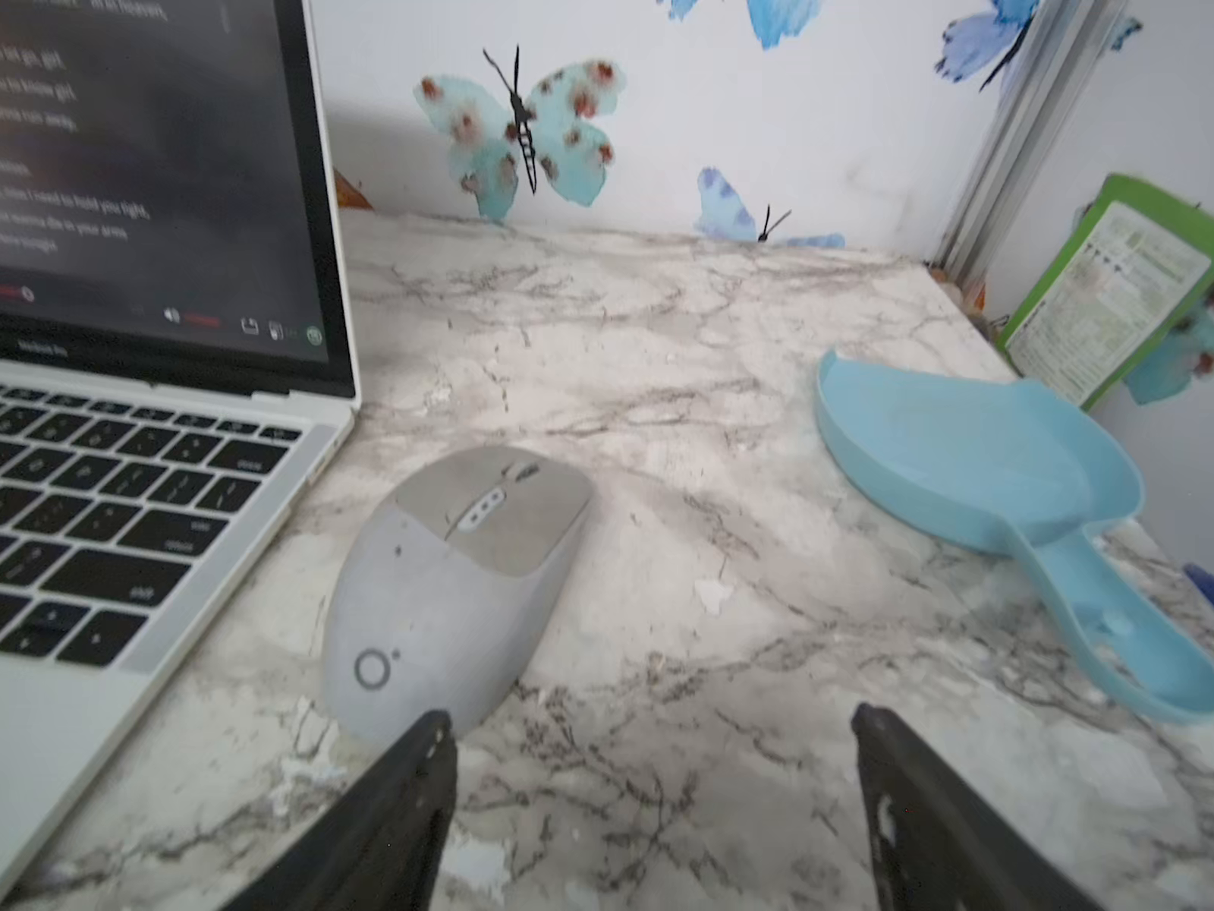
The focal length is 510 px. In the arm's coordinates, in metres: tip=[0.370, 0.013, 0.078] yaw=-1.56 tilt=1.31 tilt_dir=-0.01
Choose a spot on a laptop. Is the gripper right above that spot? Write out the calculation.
Laptop: at (136, 396)
Where the gripper would land: (641, 851)
Offset right in the picture ≈ -0.229 m
Offset up in the picture ≈ 0.146 m
Picture right, in the arm's axes = (cos(yaw), sin(yaw)) = (cos(-1.56), sin(-1.56)) = (0.011, -1.000)
Picture up, in the arm's axes = (-sin(yaw), cos(yaw)) = (1.000, 0.011)
Move = offset right * picture right + offset up * picture up = -0.229 * (0.011, -1.000) + 0.146 * (1.000, 0.011) = (0.143, 0.231) m
Goal = tip + move = (0.370, 0.013) + (0.143, 0.231) = (0.513, 0.244) m
Distance to move = sqrt(0.143^2 + 0.231^2) = 0.272 m
Lined up (within 0.02 m)? 0.272 >= 0.02, so no
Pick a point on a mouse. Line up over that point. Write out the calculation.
Mouse: at (466, 545)
Where the gripper would land: (641, 851)
Offset right in the picture ≈ -0.059 m
Offset up in the picture ≈ 0.065 m
Picture right, in the arm's axes = (cos(yaw), sin(yaw)) = (cos(-1.56), sin(-1.56)) = (0.011, -1.000)
Picture up, in the arm's axes = (-sin(yaw), cos(yaw)) = (1.000, 0.011)
Move = offset right * picture right + offset up * picture up = -0.059 * (0.011, -1.000) + 0.065 * (1.000, 0.011) = (0.064, 0.060) m
Goal = tip + move = (0.370, 0.013) + (0.064, 0.060) = (0.434, 0.073) m
Distance to move = sqrt(0.064^2 + 0.060^2) = 0.088 m
Lined up before moving (within 0.02 m)? 0.088 >= 0.02, so no
